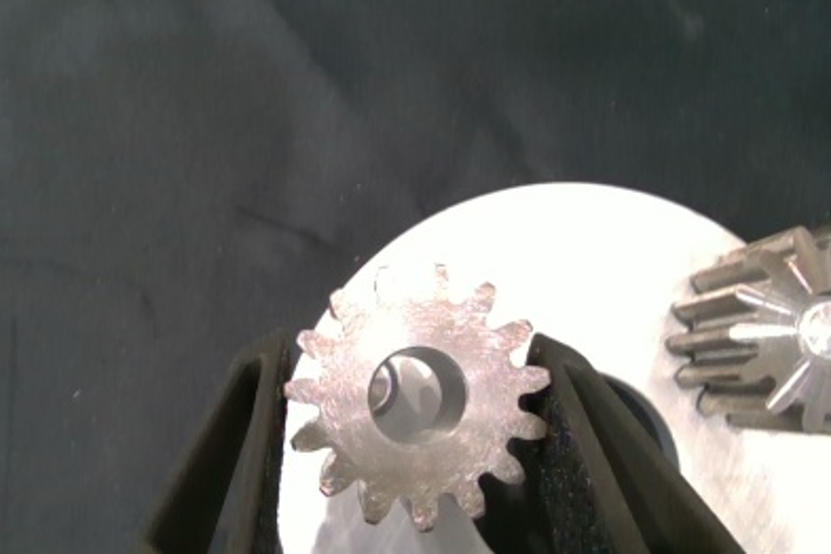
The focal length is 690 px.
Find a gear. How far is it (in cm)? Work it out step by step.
Pixel: (417, 337)
Edges: (286, 386), (516, 405)
Apparent size = √((516 - 286)² + (405 - 386)²) = 231 px
Physical size ≈ 3.6 cm
Distance = focal length · physical size / apparent size = 690 · 3.6 / 231 = 10.8 cm
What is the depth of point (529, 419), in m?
0.11
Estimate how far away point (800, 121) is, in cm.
16.8
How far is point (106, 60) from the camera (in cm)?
16.5
